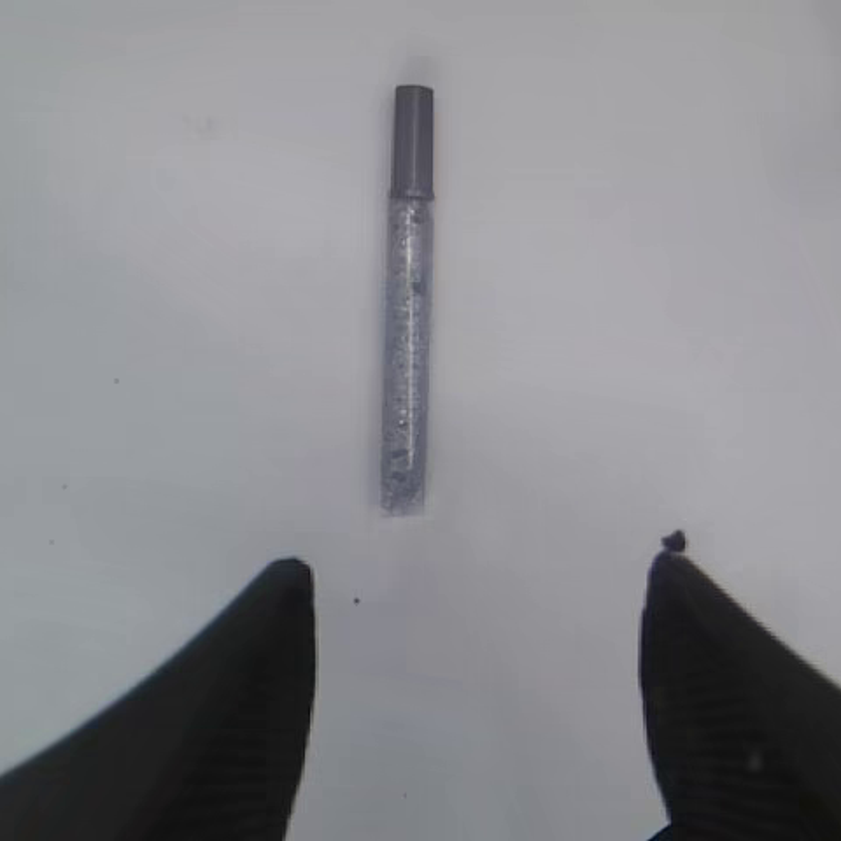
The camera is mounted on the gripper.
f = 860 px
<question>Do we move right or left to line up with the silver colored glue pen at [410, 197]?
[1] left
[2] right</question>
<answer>1</answer>
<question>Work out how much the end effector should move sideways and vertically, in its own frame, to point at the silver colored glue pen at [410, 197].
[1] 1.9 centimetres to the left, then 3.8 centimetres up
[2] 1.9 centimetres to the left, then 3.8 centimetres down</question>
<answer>1</answer>
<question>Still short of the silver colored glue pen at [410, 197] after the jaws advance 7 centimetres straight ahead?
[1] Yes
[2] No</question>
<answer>1</answer>
